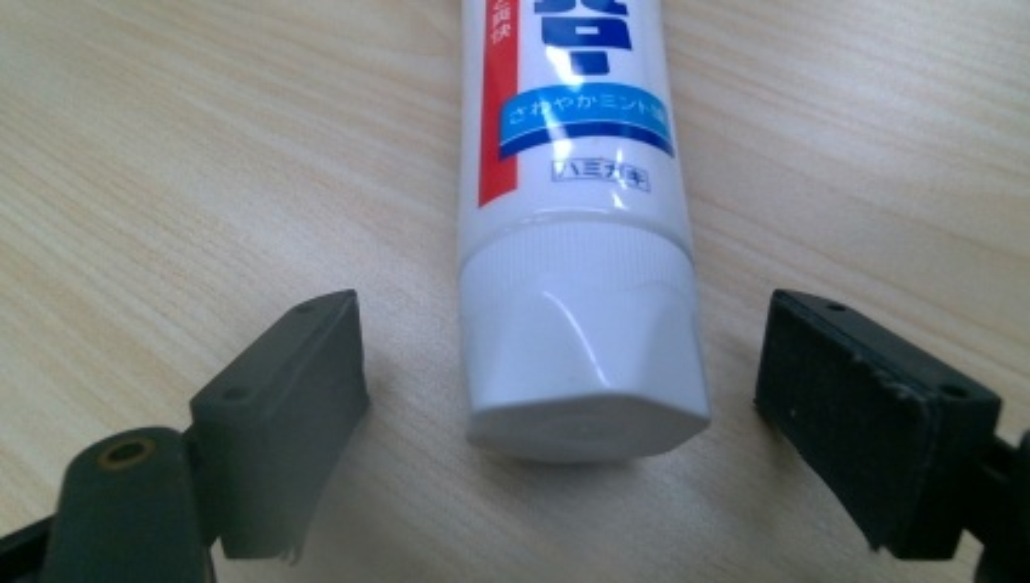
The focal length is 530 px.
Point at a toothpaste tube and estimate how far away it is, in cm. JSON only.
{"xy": [579, 244], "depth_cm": 8.1}
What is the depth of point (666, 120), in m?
0.10
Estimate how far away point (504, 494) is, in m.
0.10
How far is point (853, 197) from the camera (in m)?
0.13
